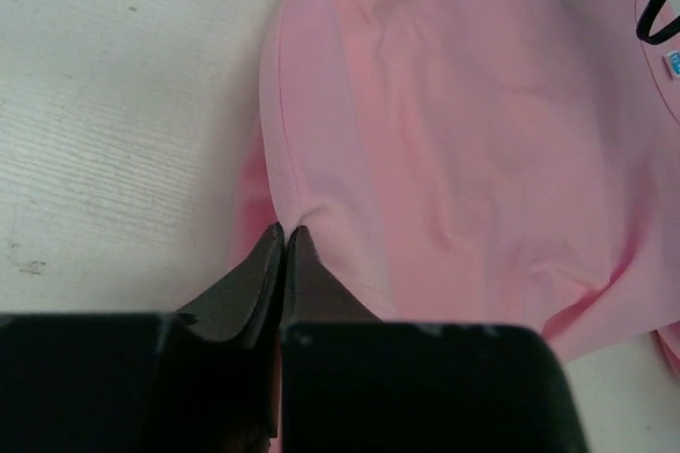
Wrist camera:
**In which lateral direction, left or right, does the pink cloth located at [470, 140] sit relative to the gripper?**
right

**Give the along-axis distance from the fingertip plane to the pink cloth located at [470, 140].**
approximately 13.5 centimetres

